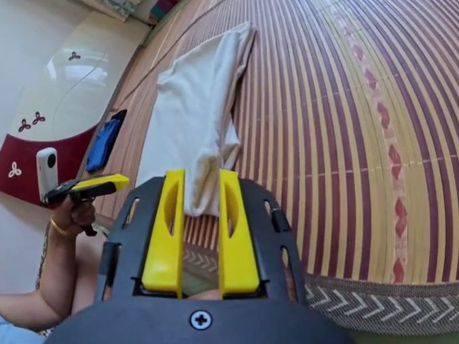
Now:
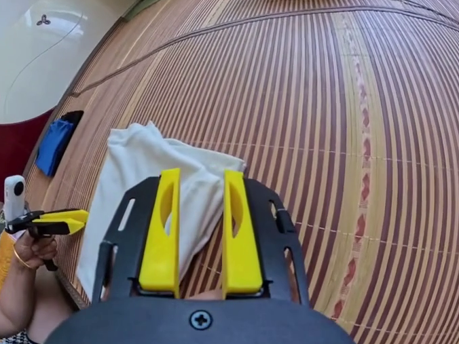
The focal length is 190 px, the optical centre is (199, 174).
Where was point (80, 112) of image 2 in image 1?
[124, 111]
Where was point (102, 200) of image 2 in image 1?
[158, 114]
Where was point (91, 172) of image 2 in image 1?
[144, 120]
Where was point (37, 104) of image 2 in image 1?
[83, 118]
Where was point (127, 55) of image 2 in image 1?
[156, 57]
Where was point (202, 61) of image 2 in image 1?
[214, 20]
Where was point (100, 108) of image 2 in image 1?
[143, 92]
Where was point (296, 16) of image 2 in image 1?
out of view
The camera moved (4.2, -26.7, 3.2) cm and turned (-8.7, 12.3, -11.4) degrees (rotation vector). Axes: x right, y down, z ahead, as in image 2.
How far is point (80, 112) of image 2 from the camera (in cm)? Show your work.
Match in image 1: (124, 111)
Lens distortion: too large to triangulate
Estimated depth ≈ 68.7 cm
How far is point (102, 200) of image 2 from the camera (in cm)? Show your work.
Match in image 1: (158, 114)
Lens distortion: too large to triangulate
Estimated depth ≈ 32.7 cm
